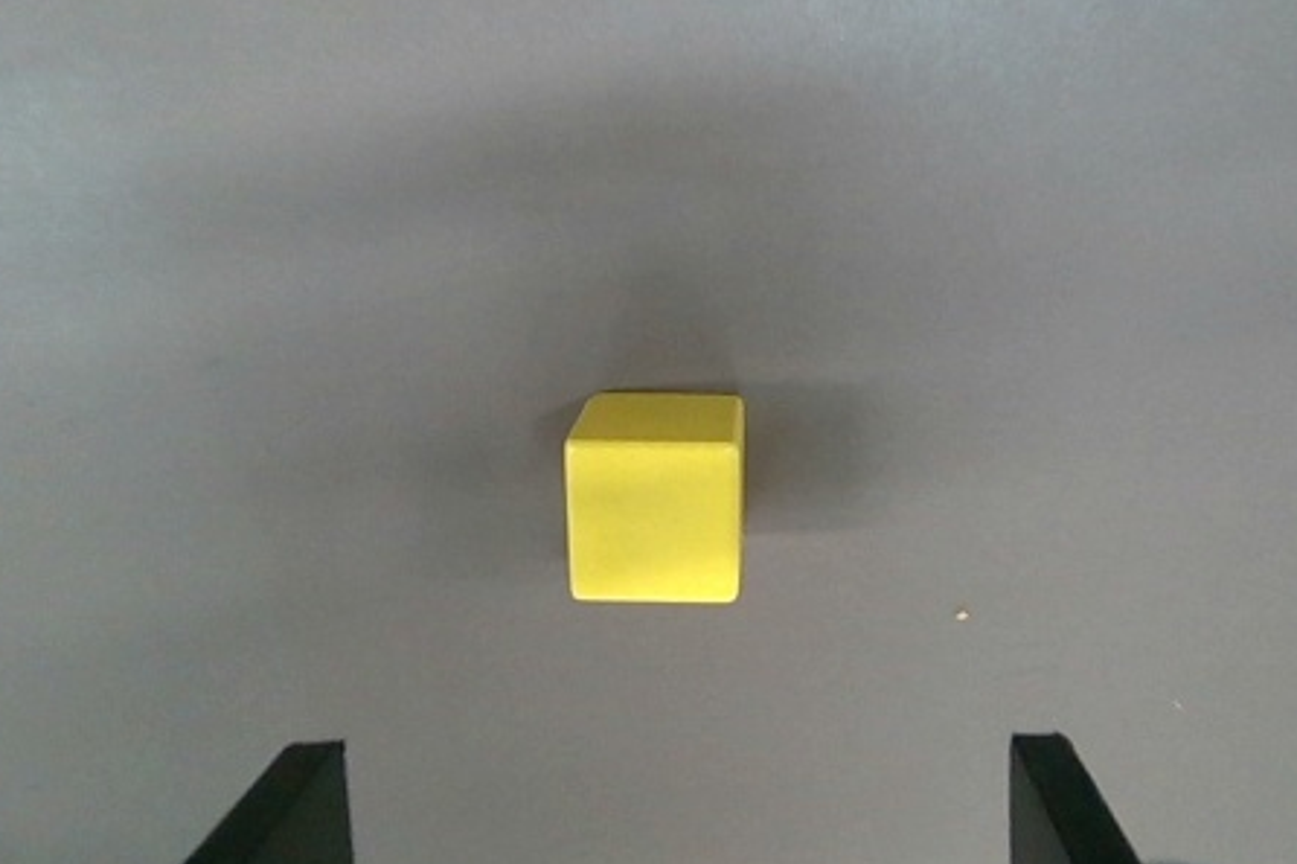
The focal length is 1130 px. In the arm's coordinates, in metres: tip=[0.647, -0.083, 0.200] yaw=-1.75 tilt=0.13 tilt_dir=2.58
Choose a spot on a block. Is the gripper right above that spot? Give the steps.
Block: pixel (658, 498)
Going straight down, the gripper lands at: (740, 408)
Gap right in the picture ≈ -0.022 m
Gap up in the picture ≈ -0.019 m
Picture right, in the arm's axes = (cos(yaw), sin(yaw)) = (cos(-1.75), sin(-1.75)) = (-0.178, -0.984)
Picture up, in the arm's axes = (-sin(yaw), cos(yaw)) = (0.984, -0.178)
Move = gap right · picture right + gap up · picture up = -0.022 · (-0.178, -0.984) + (-0.019) · (0.984, -0.178) = (-0.015, 0.025) m
Goal = tip + move = (0.647, -0.083) + (-0.015, 0.025) = (0.632, -0.058) m
Distance to move = √((-0.015)² + 0.025²) = 0.029 m
Lined up (within 0.02 m)? 0.029 ≥ 0.02, so no
